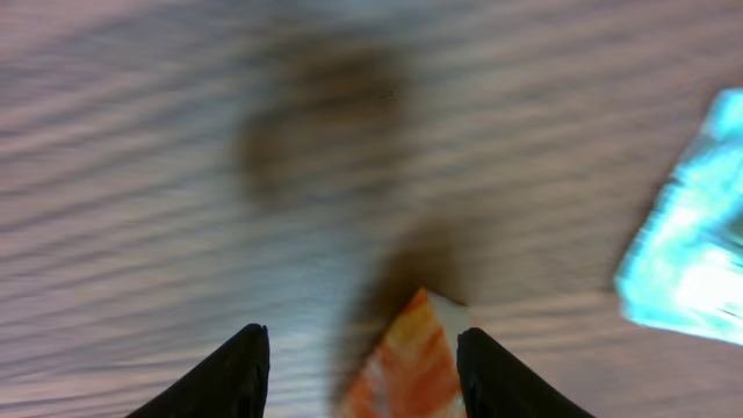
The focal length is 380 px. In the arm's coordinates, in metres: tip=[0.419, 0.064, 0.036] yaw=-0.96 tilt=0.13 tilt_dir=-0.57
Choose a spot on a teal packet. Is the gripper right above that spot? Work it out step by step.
Teal packet: at (679, 274)
Where the gripper would land: (354, 265)
Error right in the image ≈ 0.110 m
Error up in the image ≈ 0.000 m
Image right, in the arm's axes = (cos(yaw), sin(yaw)) = (cos(-0.96), sin(-0.96)) = (0.574, -0.819)
Image up, in the arm's axes = (-sin(yaw), cos(yaw)) = (0.819, 0.574)
Move = error right × image right + error up × image up = 0.110 × (0.574, -0.819) + 0.000 × (0.819, 0.574) = (0.063, -0.090) m
Target = tip + move = (0.419, 0.064) + (0.063, -0.090) = (0.482, -0.026) m
Distance to move = √(0.063² + (-0.090)²) = 0.110 m
Lined up (within 0.02 m)? 0.110 ≥ 0.02, so no
